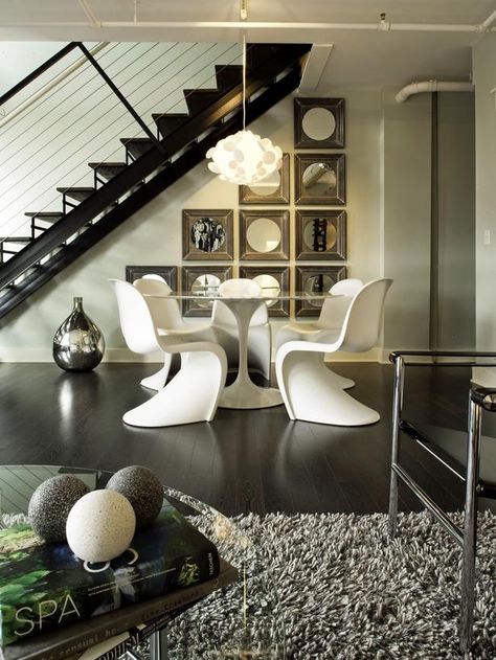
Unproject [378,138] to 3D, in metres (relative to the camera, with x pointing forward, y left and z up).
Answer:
(5.94, -1.41, 2.07)

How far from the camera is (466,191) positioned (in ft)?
19.0

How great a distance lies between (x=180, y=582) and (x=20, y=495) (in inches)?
21.7

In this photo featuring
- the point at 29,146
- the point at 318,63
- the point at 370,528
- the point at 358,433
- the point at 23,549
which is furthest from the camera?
the point at 29,146

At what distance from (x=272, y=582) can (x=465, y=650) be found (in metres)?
0.59

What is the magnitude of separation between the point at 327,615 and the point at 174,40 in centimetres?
469

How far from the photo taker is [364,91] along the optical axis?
588 cm

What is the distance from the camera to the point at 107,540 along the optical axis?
720mm

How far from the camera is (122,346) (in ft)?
19.7

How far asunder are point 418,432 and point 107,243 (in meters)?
4.96

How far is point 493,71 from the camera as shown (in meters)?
4.24

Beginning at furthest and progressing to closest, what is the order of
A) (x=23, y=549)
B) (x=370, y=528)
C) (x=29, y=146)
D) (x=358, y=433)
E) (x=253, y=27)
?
(x=29, y=146) > (x=253, y=27) > (x=358, y=433) > (x=370, y=528) > (x=23, y=549)

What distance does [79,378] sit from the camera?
4.97 metres

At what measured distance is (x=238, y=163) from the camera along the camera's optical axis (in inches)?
172

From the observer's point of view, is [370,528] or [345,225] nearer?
[370,528]

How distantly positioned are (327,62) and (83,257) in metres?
3.13

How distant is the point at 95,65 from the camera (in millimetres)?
4875

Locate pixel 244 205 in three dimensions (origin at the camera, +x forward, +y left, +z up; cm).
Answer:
(593, 4, 134)

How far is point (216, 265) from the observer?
595 centimetres

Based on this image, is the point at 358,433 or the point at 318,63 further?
the point at 318,63

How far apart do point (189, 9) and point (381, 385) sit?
3.27 metres

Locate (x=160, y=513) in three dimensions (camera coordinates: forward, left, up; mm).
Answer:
(870, 138, -289)

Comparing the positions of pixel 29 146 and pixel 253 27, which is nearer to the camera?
pixel 253 27
